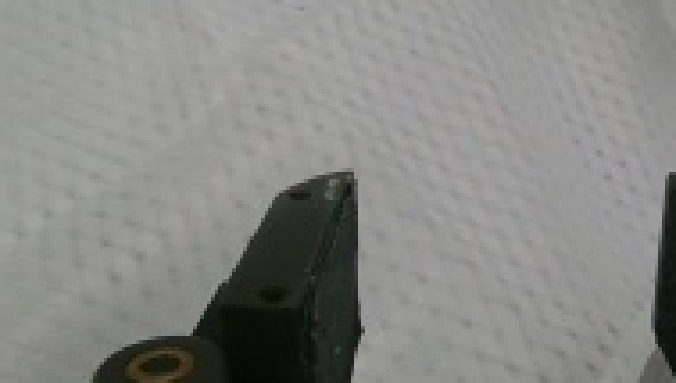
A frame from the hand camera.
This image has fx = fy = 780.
The point at column 284, row 223 or the point at column 438, row 352, which one's closer?
=> The point at column 284, row 223
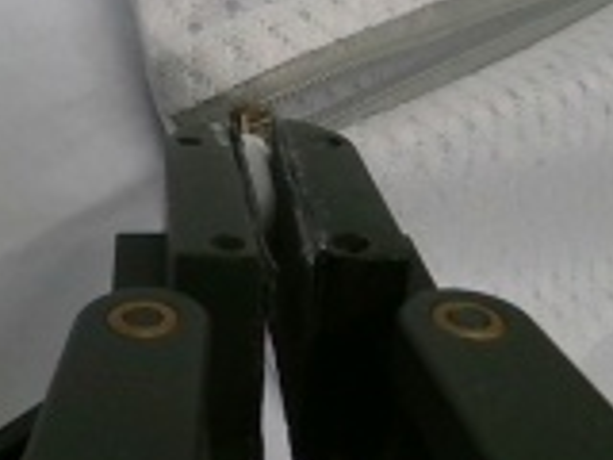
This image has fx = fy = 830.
The point at column 404, row 5 or the point at column 565, row 9, which one's closer?
=> The point at column 404, row 5
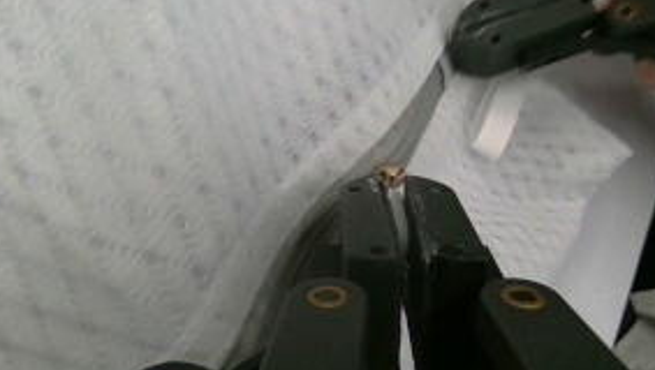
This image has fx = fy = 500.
The point at column 174, row 126 or the point at column 646, row 100, which one's closer?
=> The point at column 174, row 126
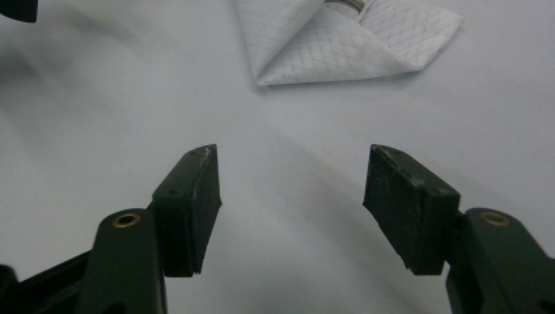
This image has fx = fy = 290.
The point at column 474, row 17 or the point at column 333, row 170, which one's closer?
=> The point at column 333, row 170
